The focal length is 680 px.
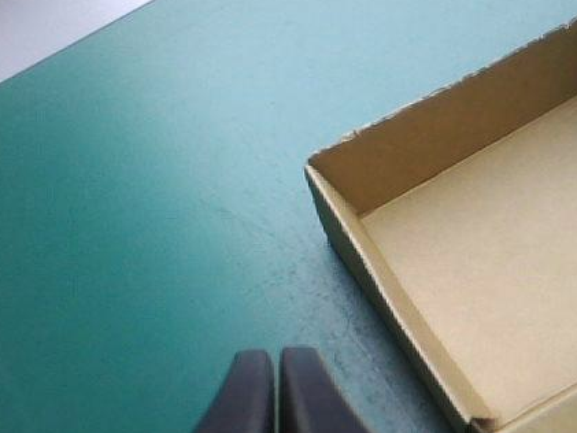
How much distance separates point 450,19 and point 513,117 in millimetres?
134

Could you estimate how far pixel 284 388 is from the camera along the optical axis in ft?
0.329

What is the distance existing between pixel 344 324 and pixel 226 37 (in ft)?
0.978

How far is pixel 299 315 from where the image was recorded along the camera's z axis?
0.493m

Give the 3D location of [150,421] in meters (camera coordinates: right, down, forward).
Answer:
(-0.097, 0.144, 0.474)

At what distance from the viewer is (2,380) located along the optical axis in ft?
1.656

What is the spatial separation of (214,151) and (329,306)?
171 millimetres

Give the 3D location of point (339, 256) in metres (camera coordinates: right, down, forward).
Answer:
(0.038, 0.030, 0.509)

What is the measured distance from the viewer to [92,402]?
1.596 ft

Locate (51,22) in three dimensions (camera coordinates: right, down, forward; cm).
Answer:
(-61.1, -50.1, 174.6)

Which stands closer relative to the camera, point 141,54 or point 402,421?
point 402,421

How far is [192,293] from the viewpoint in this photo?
1.685 ft

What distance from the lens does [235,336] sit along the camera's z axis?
0.493 m

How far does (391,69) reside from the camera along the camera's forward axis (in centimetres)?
58.5

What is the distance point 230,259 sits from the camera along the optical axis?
0.522 meters

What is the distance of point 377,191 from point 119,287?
0.212 m

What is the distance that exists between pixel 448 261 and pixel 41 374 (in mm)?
311

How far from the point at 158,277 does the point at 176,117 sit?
152mm

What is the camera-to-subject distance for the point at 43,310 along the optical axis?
0.526 m
